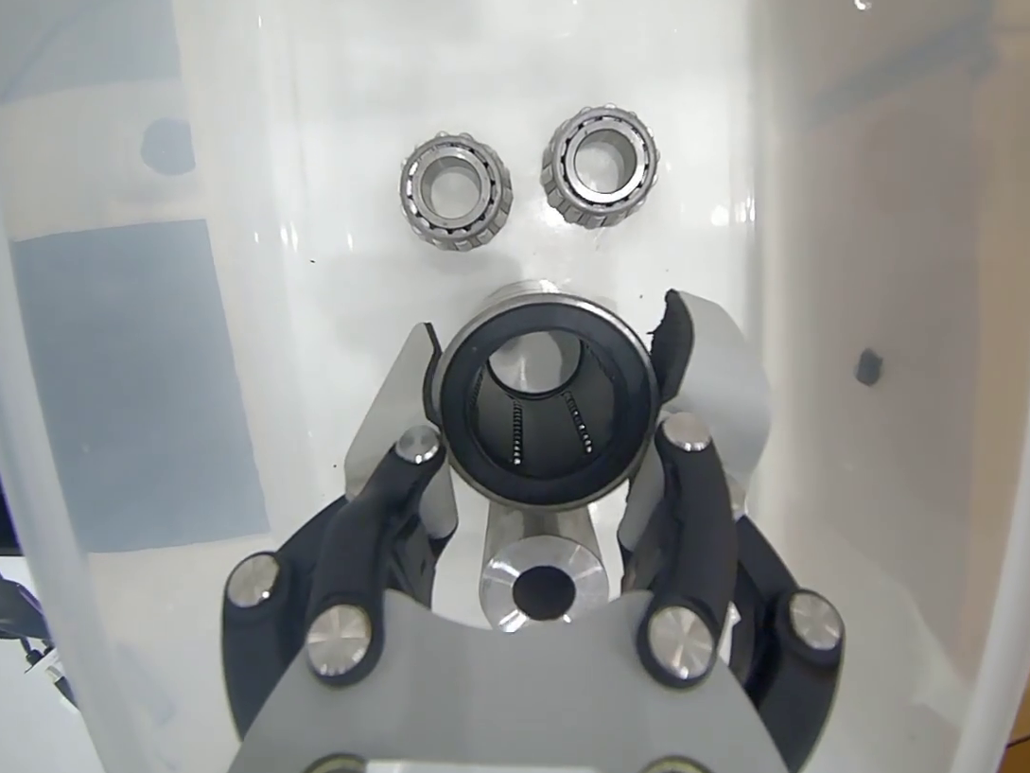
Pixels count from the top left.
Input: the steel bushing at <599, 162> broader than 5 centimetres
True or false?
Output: False.
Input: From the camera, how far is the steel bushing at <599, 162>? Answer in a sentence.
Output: The steel bushing at <599, 162> sits about 15.3 centimetres away.
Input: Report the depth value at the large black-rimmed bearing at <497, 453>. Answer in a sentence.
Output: It's about 10.8 centimetres away.
